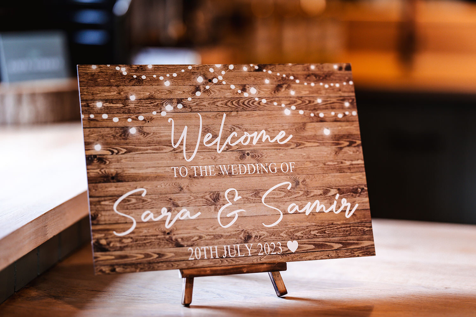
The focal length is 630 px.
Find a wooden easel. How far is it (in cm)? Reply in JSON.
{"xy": [229, 271], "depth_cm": 90.8}
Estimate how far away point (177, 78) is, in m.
0.942
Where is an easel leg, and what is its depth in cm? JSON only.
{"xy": [187, 291], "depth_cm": 92.1}
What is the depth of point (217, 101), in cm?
94.5
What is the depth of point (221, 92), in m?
0.949
